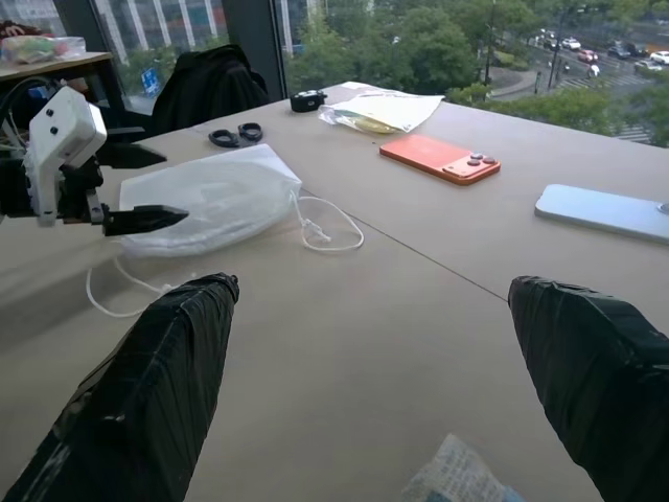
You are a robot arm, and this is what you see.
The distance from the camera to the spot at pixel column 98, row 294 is 14 inches.
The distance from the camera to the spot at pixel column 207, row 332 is 3 inches.
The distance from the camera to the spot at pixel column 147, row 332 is 3 inches.
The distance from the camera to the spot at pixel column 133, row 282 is 15 inches.
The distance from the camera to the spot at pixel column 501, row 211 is 17 inches.
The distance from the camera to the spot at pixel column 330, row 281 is 14 inches.
